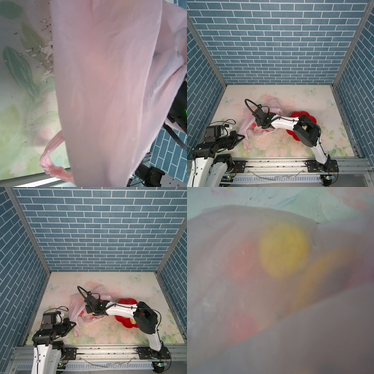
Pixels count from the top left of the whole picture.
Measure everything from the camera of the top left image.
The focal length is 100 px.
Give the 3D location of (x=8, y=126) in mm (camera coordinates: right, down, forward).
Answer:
(-113, 42, 154)

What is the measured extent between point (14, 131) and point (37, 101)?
48 millimetres

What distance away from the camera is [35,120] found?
0.174m

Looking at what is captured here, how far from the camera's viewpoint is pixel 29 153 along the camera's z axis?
175mm

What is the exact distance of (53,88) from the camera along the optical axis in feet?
0.605

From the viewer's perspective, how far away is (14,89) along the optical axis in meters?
0.153

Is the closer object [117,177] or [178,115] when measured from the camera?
[117,177]

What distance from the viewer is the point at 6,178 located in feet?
0.524

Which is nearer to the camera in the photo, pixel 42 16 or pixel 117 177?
pixel 117 177

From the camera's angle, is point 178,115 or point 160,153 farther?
point 160,153

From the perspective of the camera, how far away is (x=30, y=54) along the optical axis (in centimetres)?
15.9

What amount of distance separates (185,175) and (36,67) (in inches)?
36.34

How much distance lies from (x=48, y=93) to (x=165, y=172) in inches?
35.00

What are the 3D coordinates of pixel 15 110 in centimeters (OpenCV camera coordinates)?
(-10.5, 2.3, 15.6)

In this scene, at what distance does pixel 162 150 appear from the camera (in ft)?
2.258

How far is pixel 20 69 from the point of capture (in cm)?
15.4

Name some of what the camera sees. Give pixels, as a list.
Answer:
- stretched film (106, 81)

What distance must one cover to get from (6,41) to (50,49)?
0.049 metres
